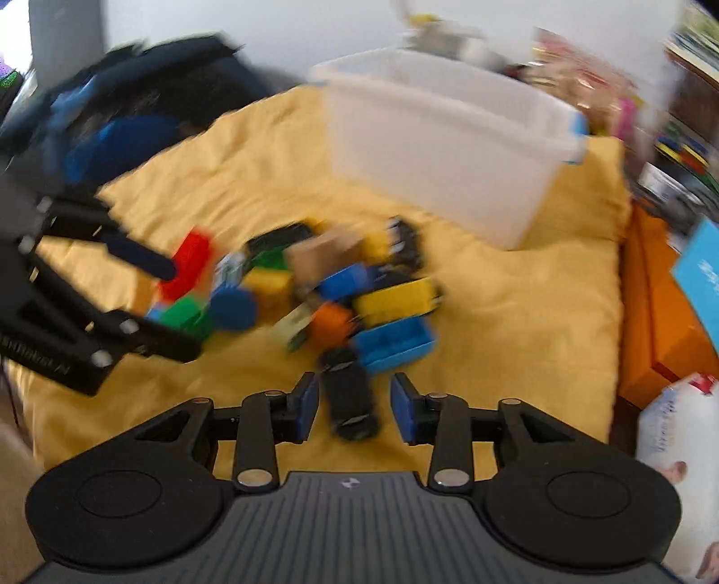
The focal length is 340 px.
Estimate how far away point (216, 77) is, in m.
0.859
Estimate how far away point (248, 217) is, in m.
0.313
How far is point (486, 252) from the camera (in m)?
0.305
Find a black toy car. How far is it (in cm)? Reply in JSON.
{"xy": [348, 400], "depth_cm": 19.3}
